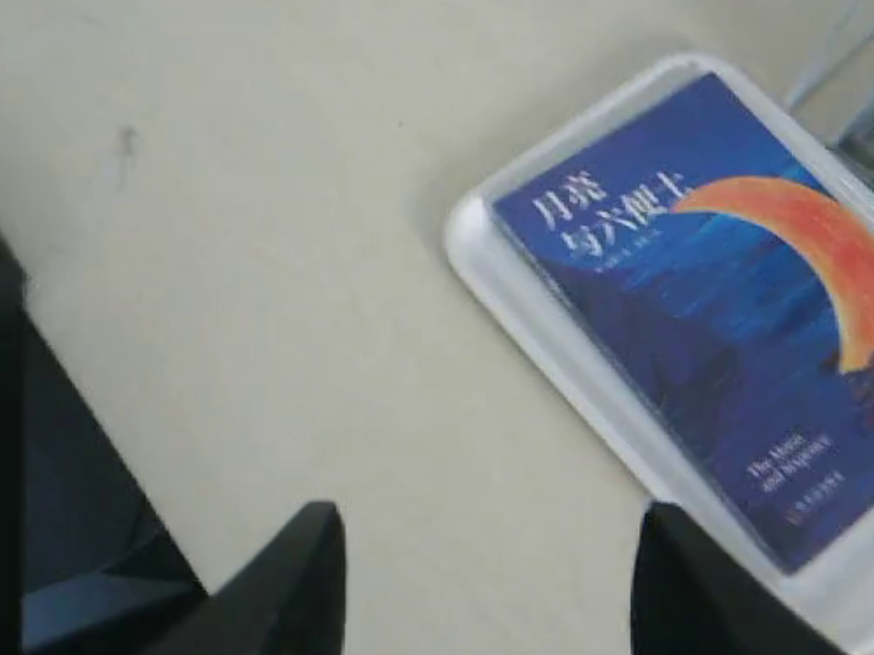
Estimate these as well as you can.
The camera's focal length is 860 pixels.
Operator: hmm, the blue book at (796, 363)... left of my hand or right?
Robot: right
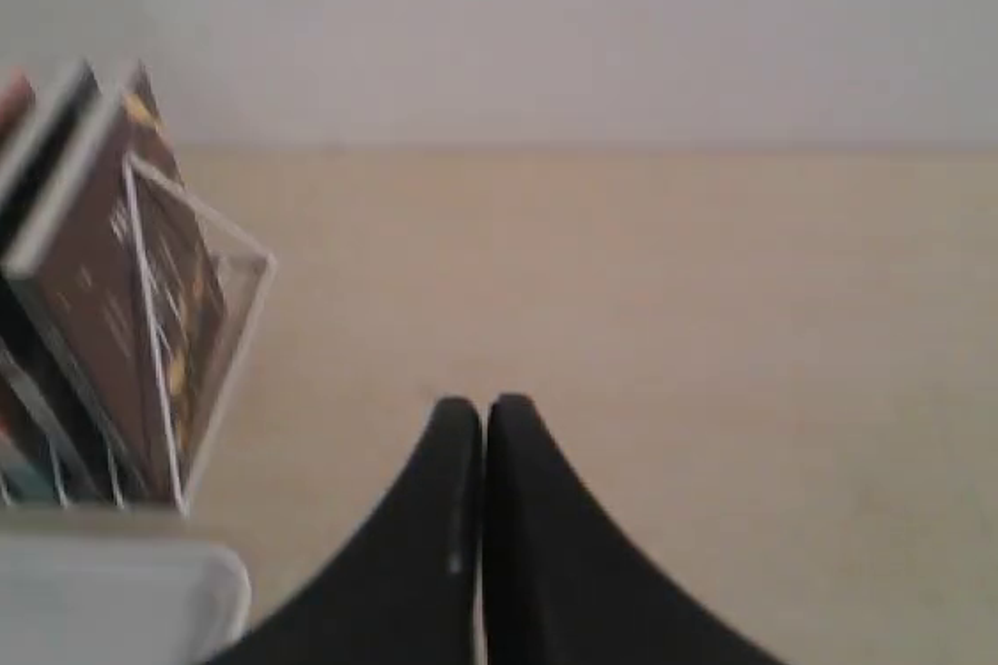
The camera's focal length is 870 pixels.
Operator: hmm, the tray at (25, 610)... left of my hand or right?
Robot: left
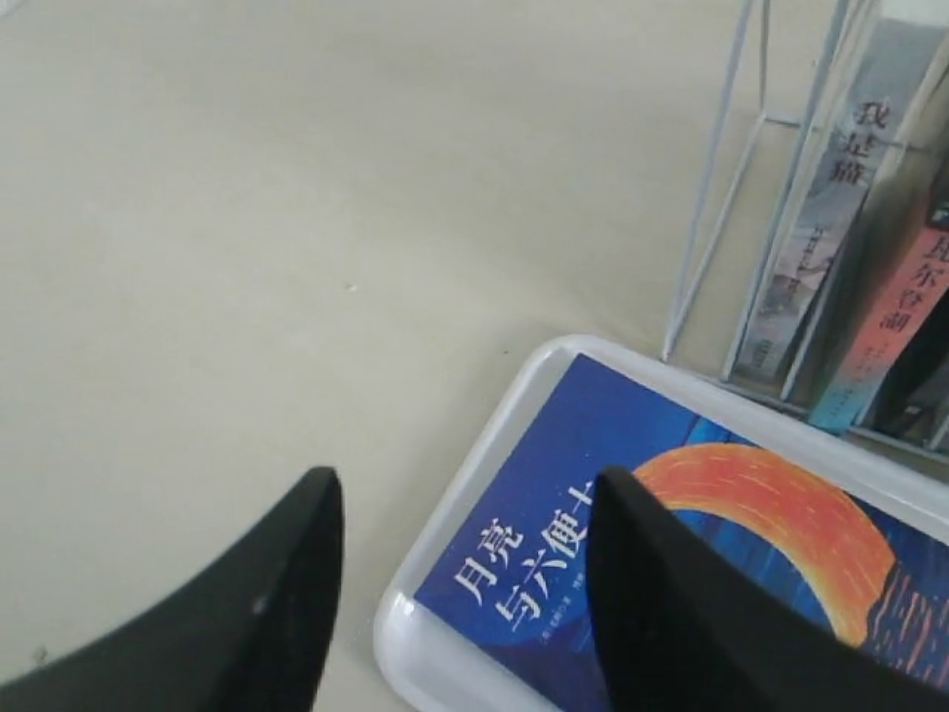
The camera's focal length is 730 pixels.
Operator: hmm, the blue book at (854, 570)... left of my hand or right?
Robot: right
